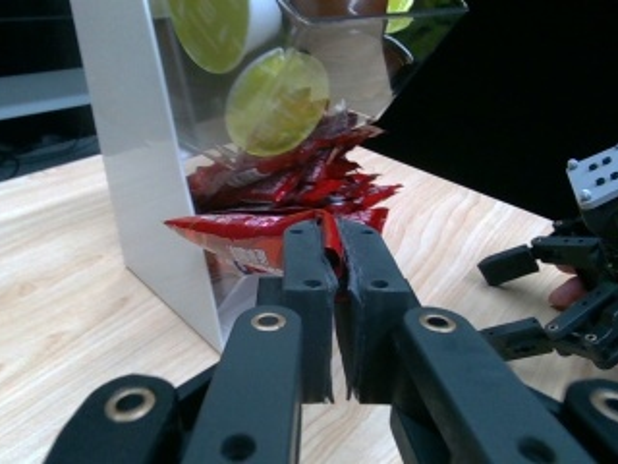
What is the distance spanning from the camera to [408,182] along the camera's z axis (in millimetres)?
498

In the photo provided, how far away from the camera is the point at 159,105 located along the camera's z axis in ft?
0.665

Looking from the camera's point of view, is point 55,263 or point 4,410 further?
point 55,263

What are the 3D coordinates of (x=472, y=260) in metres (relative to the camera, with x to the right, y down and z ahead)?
(0.146, 0.025, 0.386)

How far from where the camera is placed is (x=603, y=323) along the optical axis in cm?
24.6

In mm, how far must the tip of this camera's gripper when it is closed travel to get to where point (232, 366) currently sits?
57

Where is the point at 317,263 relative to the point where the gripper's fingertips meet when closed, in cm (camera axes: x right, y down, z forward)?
(-0.2, -0.1, -2.5)

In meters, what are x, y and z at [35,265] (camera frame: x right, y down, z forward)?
(-0.215, 0.027, 0.317)

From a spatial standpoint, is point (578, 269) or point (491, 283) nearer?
point (578, 269)

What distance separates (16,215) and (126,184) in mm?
183

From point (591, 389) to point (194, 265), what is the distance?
0.213 meters

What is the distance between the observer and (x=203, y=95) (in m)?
0.191

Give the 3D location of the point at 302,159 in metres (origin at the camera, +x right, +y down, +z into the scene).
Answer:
(-0.004, -0.039, 0.225)

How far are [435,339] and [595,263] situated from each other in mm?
280

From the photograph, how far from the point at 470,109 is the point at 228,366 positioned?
1.003 metres

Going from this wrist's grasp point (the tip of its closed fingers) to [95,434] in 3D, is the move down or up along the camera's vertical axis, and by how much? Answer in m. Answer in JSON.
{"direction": "down", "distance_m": 0.017}

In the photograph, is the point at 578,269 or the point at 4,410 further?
the point at 578,269

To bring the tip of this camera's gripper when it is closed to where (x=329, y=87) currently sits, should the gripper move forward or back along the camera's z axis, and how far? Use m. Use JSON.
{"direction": "forward", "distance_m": 0.087}

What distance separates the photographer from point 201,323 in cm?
26.8

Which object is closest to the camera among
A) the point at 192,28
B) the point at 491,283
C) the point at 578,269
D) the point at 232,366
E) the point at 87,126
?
the point at 232,366

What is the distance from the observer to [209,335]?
0.877 feet

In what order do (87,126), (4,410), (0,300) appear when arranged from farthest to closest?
1. (87,126)
2. (0,300)
3. (4,410)

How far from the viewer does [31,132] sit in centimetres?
194.3

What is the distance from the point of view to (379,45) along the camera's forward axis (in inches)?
7.70

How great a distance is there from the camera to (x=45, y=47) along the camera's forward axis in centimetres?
169.3

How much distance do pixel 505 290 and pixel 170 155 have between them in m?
0.285

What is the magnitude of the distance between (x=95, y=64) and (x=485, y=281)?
330 mm
